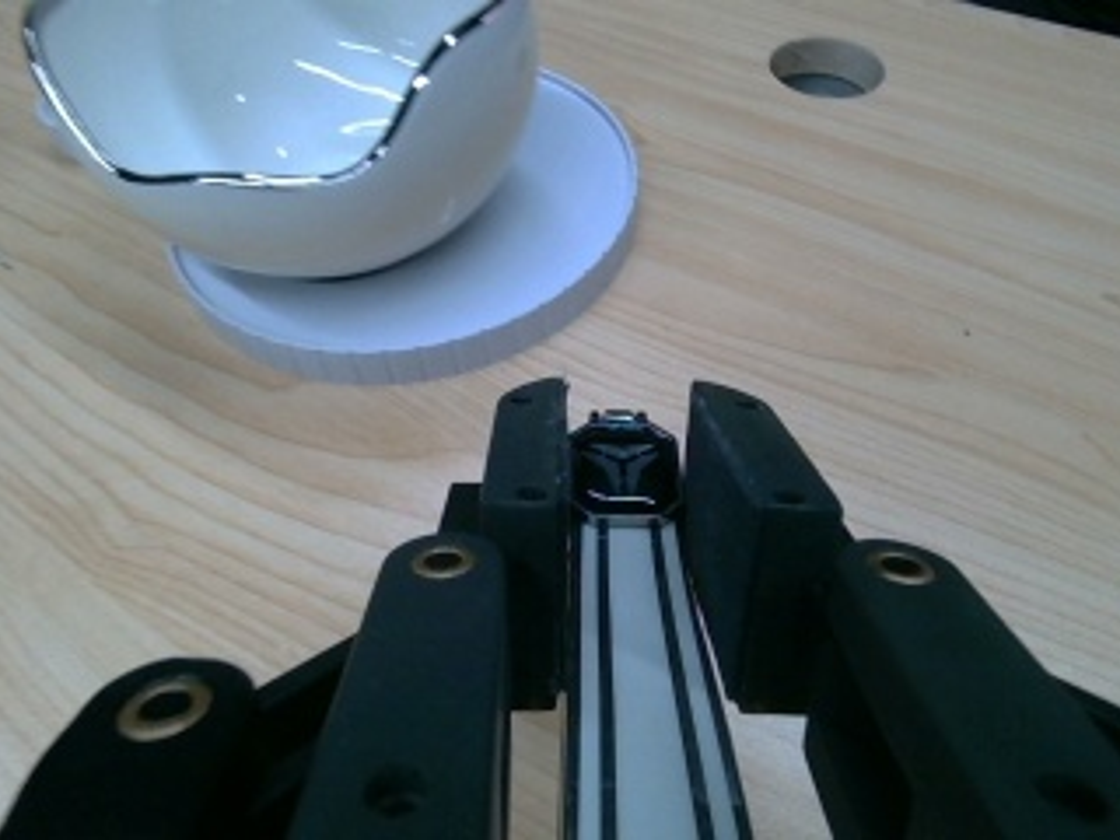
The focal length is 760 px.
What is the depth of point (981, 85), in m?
0.32
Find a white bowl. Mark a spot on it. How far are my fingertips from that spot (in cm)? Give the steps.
Where the fingertips would meet: at (626, 464), depth ≈ 11.2 cm
White bowl: at (295, 127), depth ≈ 27.2 cm
Forward = object depth − fingertip depth = 27.2 − 11.2 = 16.0 cm
Right of the fingertips ≈ -10.6 cm
Down from the fingertips ≈ -11.1 cm
Straight-line distance = √(forward² + right² + down²) = √(16.0² + (-10.6)² + (-11.1)²) = 22.2 cm
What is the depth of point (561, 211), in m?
0.26
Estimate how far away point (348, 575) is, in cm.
20.0
